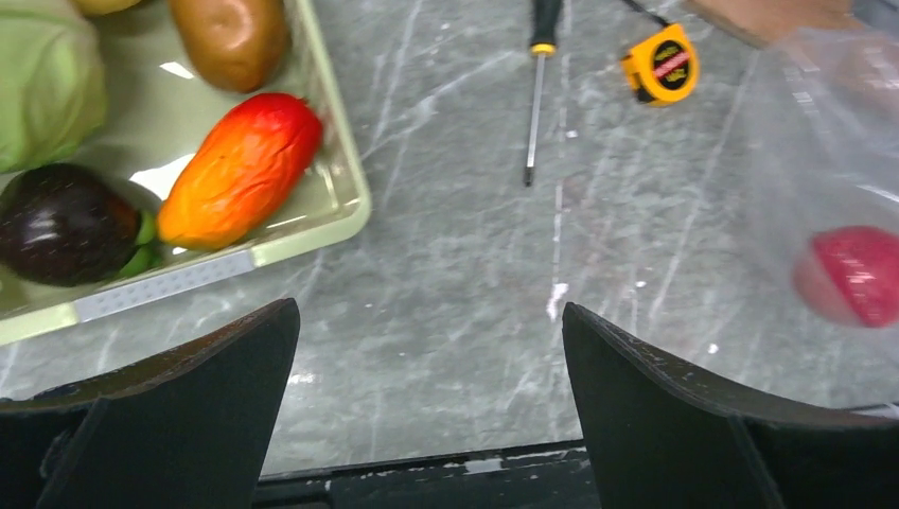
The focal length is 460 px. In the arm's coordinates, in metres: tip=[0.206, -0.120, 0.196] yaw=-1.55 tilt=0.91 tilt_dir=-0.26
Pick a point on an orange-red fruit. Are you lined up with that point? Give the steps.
Orange-red fruit: at (235, 182)
Spot straight below the gripper: (353, 274)
Error right in the picture ≈ -0.071 m
Error up in the picture ≈ 0.055 m
Picture right, in the arm's axes = (cos(yaw), sin(yaw)) = (cos(-1.55), sin(-1.55)) = (0.021, -1.000)
Picture up, in the arm's axes = (-sin(yaw), cos(yaw)) = (1.000, 0.021)
Move = error right * picture right + error up * picture up = -0.071 * (0.021, -1.000) + 0.055 * (1.000, 0.021) = (0.054, 0.072) m
Target = tip + move = (0.206, -0.120) + (0.054, 0.072) = (0.260, -0.048) m
Length of the move = sqrt(0.054^2 + 0.072^2) = 0.090 m
Lined up (within 0.02 m)? 0.090 >= 0.02, so no
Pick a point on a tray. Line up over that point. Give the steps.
Tray: at (166, 108)
Spot straight below the gripper: (353, 274)
Error right in the picture ≈ -0.115 m
Error up in the picture ≈ 0.104 m
Picture right, in the arm's axes = (cos(yaw), sin(yaw)) = (cos(-1.55), sin(-1.55)) = (0.021, -1.000)
Picture up, in the arm's axes = (-sin(yaw), cos(yaw)) = (1.000, 0.021)
Move = error right * picture right + error up * picture up = -0.115 * (0.021, -1.000) + 0.104 * (1.000, 0.021) = (0.102, 0.117) m
Target = tip + move = (0.206, -0.120) + (0.102, 0.117) = (0.308, -0.003) m
Length of the move = sqrt(0.102^2 + 0.117^2) = 0.155 m
Lined up already (within 0.02 m)? 0.155 >= 0.02, so no
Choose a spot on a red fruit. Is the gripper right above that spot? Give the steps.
Red fruit: at (847, 267)
Spot straight below the gripper: (353, 274)
Error right in the picture ≈ 0.336 m
Error up in the picture ≈ 0.009 m
Picture right, in the arm's axes = (cos(yaw), sin(yaw)) = (cos(-1.55), sin(-1.55)) = (0.021, -1.000)
Picture up, in the arm's axes = (-sin(yaw), cos(yaw)) = (1.000, 0.021)
Move = error right * picture right + error up * picture up = 0.336 * (0.021, -1.000) + 0.009 * (1.000, 0.021) = (0.016, -0.336) m
Target = tip + move = (0.206, -0.120) + (0.016, -0.336) = (0.222, -0.456) m
Length of the move = sqrt(0.016^2 + (-0.336)^2) = 0.336 m
Lined up (within 0.02 m)? 0.336 >= 0.02, so no
